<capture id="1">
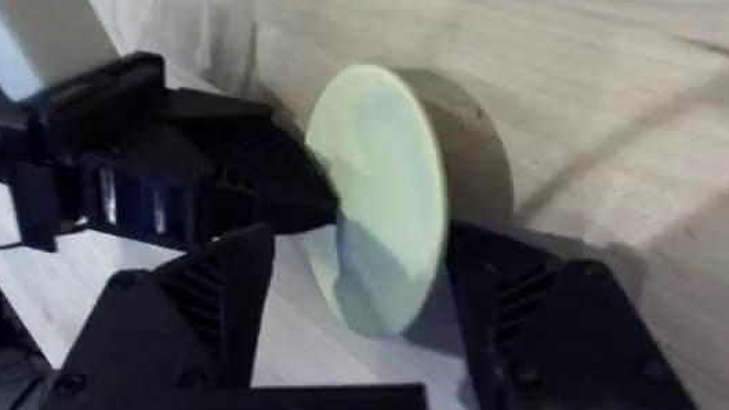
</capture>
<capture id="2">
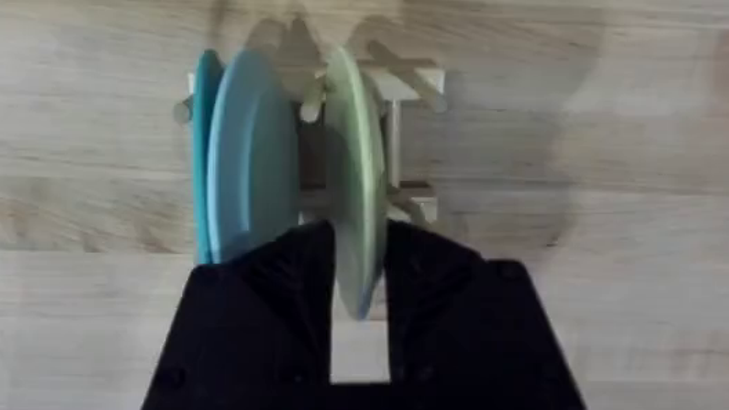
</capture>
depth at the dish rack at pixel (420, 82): 25.6 centimeters
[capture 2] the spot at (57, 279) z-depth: 30.0 centimeters
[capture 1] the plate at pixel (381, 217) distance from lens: 20.8 centimeters
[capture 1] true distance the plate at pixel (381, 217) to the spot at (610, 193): 8.5 centimeters
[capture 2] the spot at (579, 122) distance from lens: 27.8 centimeters
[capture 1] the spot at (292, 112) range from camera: 26.8 centimeters
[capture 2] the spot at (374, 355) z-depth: 33.0 centimeters
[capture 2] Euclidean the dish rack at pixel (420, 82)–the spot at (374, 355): 17.8 centimeters
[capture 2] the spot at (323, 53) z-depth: 25.7 centimeters
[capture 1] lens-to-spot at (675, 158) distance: 16.4 centimeters
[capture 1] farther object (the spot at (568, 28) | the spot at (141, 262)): the spot at (141, 262)
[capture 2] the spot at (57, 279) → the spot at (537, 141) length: 29.2 centimeters
